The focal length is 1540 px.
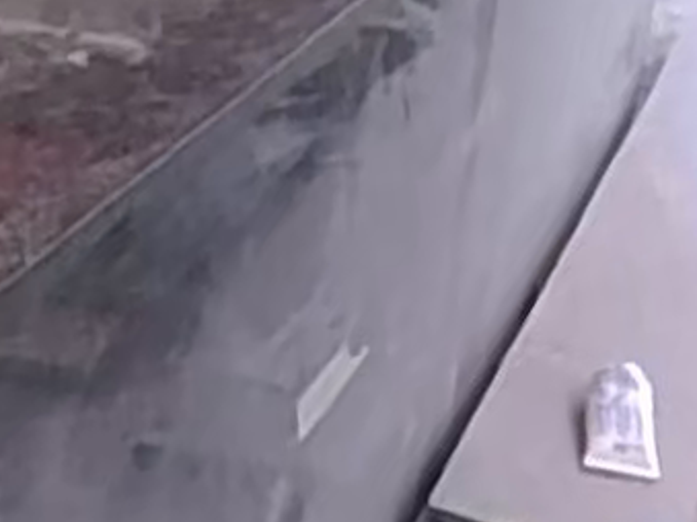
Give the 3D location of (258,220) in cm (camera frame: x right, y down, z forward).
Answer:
(-3.2, -1.4, 55.0)

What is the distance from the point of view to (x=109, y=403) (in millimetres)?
458

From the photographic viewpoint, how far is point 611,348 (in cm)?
106.6

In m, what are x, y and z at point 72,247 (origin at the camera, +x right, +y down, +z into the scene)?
(-0.072, -0.004, 0.405)

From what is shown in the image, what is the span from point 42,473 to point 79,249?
64 mm

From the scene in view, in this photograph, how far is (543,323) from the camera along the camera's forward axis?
3.548 feet

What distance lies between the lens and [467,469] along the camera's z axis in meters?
0.901

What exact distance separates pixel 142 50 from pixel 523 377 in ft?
1.758

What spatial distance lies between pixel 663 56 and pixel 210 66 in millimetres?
1140

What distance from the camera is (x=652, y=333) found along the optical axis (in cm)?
109.6

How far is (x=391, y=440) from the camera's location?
846 mm

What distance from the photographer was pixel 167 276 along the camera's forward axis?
47.7 centimetres

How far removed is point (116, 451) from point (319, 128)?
0.566 feet

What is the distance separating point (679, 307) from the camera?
1145 mm

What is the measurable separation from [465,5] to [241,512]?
30.0cm

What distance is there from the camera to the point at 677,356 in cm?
107.3

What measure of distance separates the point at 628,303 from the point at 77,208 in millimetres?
764

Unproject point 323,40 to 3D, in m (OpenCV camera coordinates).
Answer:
(-0.009, -0.082, 0.574)
